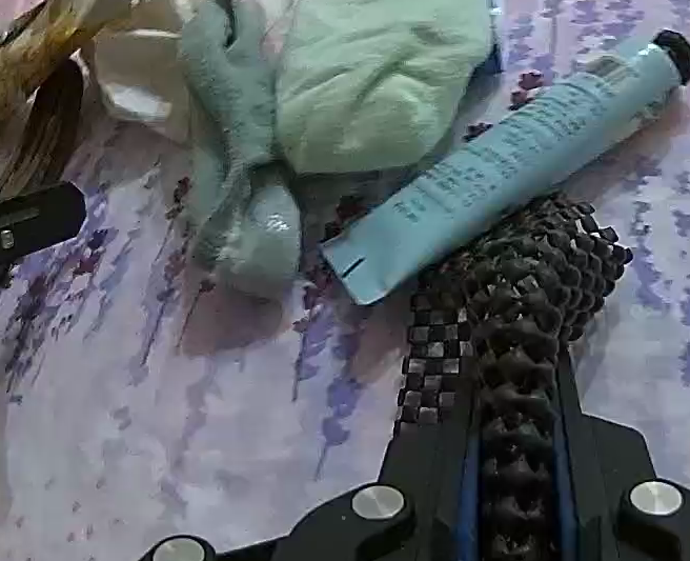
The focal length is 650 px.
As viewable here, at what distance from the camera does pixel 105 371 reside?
0.581ft

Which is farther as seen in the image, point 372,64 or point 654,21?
point 654,21

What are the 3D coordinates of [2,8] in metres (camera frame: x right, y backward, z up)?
(-0.274, -0.416, 0.189)

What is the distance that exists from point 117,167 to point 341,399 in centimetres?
13.6

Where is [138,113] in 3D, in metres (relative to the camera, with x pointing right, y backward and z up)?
(-0.075, -0.216, 0.055)

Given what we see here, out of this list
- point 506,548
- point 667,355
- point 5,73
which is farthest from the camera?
point 5,73

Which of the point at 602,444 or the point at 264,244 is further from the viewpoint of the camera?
the point at 264,244

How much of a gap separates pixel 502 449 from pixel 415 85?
0.341 feet

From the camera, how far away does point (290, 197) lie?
0.559ft

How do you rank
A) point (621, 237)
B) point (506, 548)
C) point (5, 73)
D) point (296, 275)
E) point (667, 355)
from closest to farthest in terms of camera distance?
point (506, 548)
point (667, 355)
point (621, 237)
point (296, 275)
point (5, 73)

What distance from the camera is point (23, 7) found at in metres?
0.395

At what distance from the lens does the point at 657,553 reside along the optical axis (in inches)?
2.61

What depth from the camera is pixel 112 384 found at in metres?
0.173

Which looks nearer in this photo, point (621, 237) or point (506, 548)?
point (506, 548)

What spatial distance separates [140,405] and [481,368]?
0.101m

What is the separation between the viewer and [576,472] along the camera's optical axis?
8.0cm

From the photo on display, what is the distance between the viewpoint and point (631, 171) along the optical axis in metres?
0.156

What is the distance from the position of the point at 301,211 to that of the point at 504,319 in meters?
0.090

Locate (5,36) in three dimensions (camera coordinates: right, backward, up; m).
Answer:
(-0.169, -0.264, 0.106)

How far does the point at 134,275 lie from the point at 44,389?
4.6 centimetres

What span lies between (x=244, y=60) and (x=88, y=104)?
117 millimetres

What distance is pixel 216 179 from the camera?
0.562 feet

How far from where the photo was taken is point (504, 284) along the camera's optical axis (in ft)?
0.390
